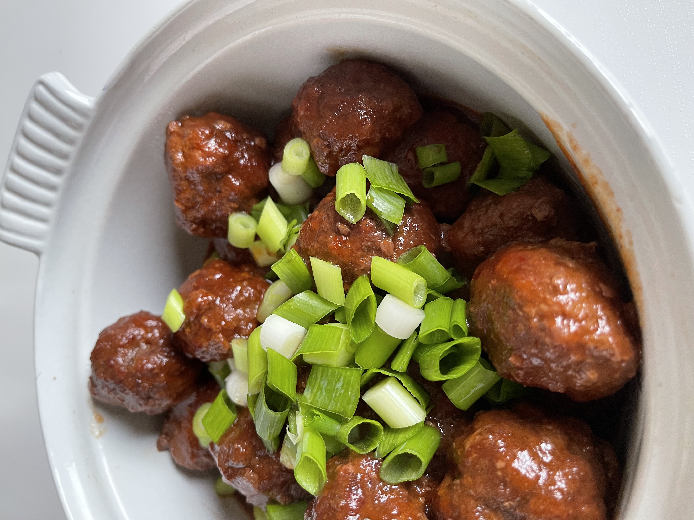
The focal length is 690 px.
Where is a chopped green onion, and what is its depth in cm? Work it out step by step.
Position in the image: (311, 462)
Endpoints: (311, 430), (311, 493)
Size in pixels = 493 - 430 = 63 px
True size: about 1.6 cm
Distance = focal length * true size / size in pixels = 690 * 1.6 / 63 = 17.5 cm
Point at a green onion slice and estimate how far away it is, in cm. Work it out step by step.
Position in the image: (360, 309)
Endpoints: (359, 342), (362, 274)
Size in pixels = sqrt((362 - 359)^2 + (342 - 274)^2) = 68 px
True size: about 1.7 cm
Distance = focal length * true size / size in pixels = 690 * 1.7 / 68 = 17.2 cm
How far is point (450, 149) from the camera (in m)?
0.192
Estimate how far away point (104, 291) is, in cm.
22.1
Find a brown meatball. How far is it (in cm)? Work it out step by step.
Position in the image: (554, 319)
Endpoints: (482, 263), (629, 378)
Size in pixels = sqrt((629 - 482)^2 + (378 - 263)^2) = 187 px
True size: about 4.1 cm
Distance = focal length * true size / size in pixels = 690 * 4.1 / 187 = 15.1 cm
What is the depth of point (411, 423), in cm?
17.3
